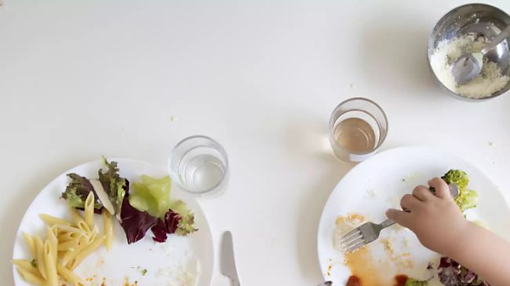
The width across the stainless steel fork works out to 0.022 m.
The photo places the white plate at (386, 194) at a depth of 0.950 m.
Seen from the camera, the stainless steel fork lies at a depth of 0.920 m.
In the real world, the longest dimension of the stainless steel fork is about 0.160 m.
